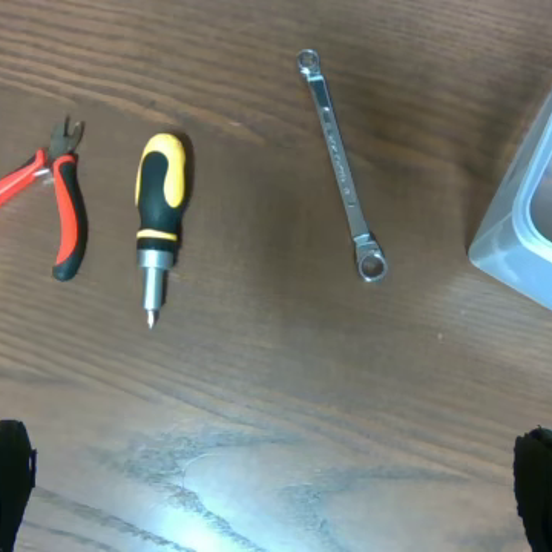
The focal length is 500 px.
(1) If the image's left-right axis were kept as is, which side of the yellow-and-black screwdriver @ x=160, y=181 would the silver wrench @ x=371, y=262 be on: left or right?
Solution: Right.
(2) Which gripper side, right or left, should face the silver wrench @ x=371, y=262 for a sideways push, as the camera sees it?
Solution: Right.
(3) If you had to point to where the yellow-and-black screwdriver @ x=160, y=181 is, would you point left or right of centre?
Solution: Left.
